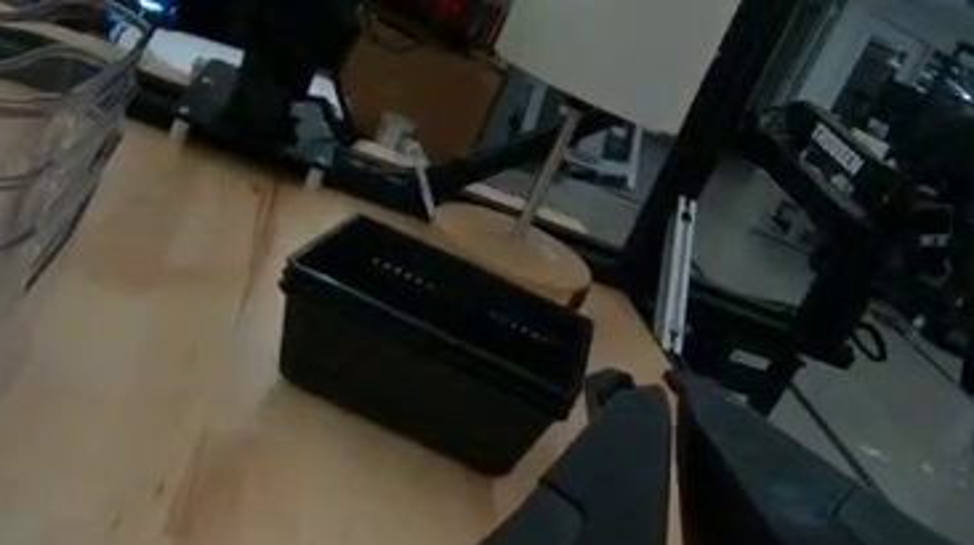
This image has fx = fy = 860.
will need to grip the black baskets, how wide is it
I need it in centimeters.
Answer:
15.5 cm
What is the depth value of the black baskets? I need it in centimeters.
Answer:
42.3 cm
